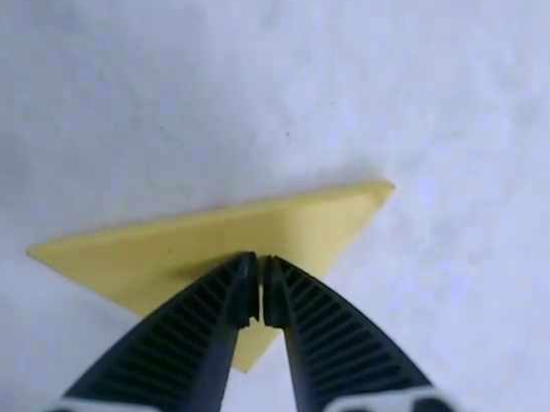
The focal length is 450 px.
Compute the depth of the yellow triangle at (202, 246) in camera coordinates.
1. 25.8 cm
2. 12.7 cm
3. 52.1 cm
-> 2. 12.7 cm
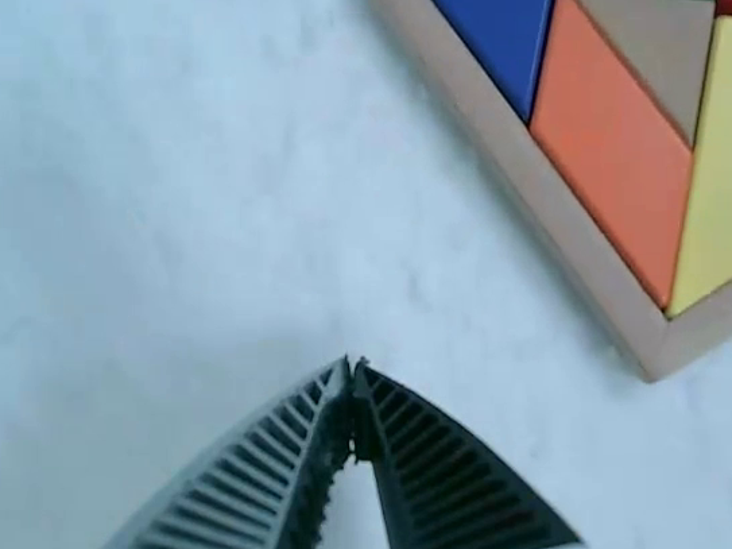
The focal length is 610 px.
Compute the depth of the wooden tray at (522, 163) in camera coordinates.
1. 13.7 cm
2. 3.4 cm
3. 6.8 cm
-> 1. 13.7 cm
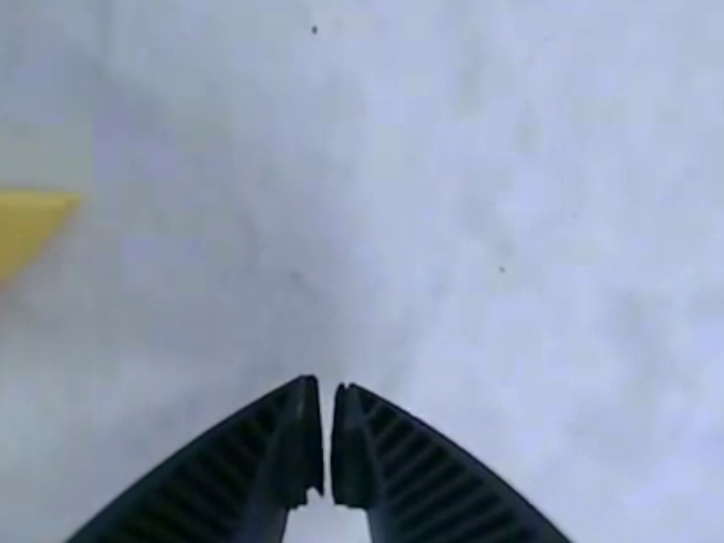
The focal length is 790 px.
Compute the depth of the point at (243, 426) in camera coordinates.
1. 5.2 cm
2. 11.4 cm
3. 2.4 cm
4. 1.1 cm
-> 2. 11.4 cm
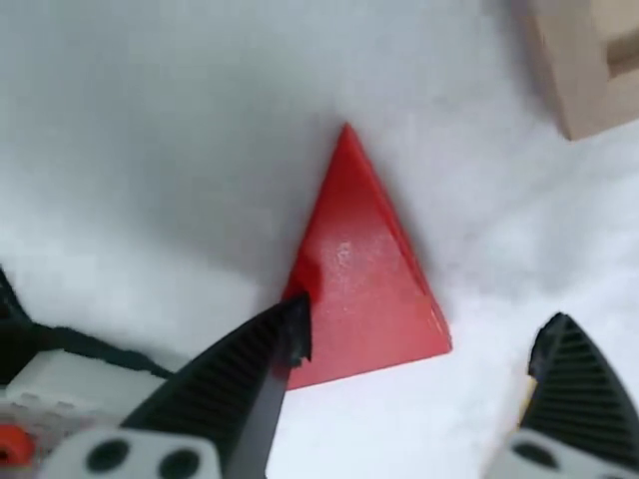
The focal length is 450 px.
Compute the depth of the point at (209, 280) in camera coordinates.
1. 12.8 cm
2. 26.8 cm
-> 1. 12.8 cm
